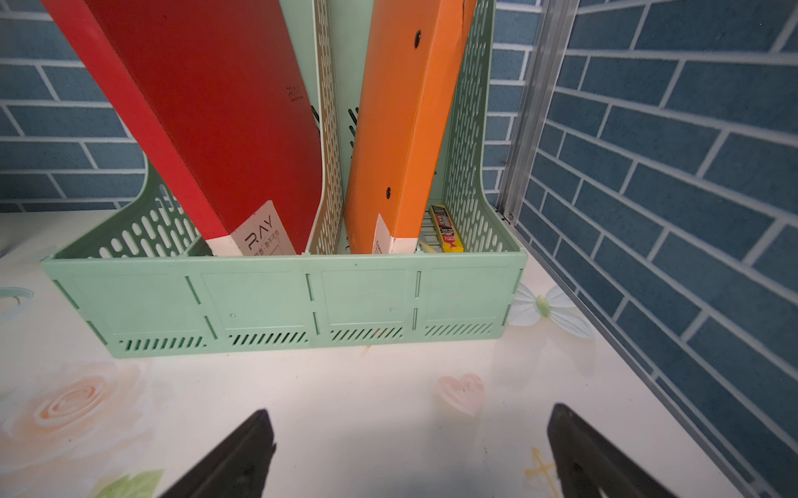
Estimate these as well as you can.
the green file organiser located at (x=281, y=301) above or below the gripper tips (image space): above
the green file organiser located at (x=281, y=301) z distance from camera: 21.1 cm
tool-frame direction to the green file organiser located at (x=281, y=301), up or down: down
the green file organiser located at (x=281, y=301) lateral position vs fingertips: 9.2 cm left
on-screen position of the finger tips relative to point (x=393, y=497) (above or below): above
